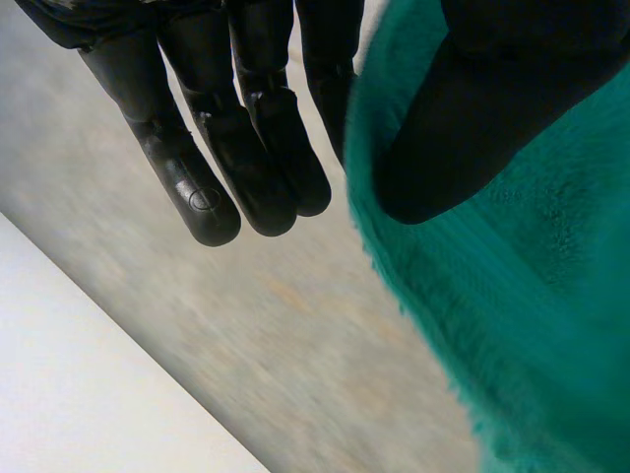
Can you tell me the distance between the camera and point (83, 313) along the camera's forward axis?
66.9 centimetres

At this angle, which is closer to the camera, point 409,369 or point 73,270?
point 409,369

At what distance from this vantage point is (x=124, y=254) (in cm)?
70.5

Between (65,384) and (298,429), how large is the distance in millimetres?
342

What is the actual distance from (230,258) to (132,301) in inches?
8.16

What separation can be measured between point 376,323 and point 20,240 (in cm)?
71.3

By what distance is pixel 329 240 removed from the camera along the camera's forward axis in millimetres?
593

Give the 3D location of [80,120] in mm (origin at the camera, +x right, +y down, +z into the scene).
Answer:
(-486, -245, 789)

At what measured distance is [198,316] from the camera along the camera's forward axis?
64.0 cm

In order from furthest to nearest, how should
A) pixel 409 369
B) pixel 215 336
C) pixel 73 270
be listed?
1. pixel 73 270
2. pixel 215 336
3. pixel 409 369

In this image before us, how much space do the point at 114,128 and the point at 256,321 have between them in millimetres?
486

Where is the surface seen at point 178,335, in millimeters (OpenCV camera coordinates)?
(-230, 161, 646)

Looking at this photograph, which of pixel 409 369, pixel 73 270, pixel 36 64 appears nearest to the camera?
pixel 409 369

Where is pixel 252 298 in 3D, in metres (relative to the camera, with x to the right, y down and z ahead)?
(-0.101, 0.093, 0.615)

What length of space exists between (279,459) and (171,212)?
17.38 inches

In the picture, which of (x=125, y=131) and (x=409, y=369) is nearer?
(x=409, y=369)

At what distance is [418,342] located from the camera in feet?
1.748

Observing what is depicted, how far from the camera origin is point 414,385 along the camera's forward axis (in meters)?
0.525

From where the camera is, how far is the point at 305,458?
55.4 centimetres

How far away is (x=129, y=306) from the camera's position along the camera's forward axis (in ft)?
2.244

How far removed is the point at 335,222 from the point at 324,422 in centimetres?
29.3

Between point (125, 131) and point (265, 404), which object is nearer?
point (265, 404)

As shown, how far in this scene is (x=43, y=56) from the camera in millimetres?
850
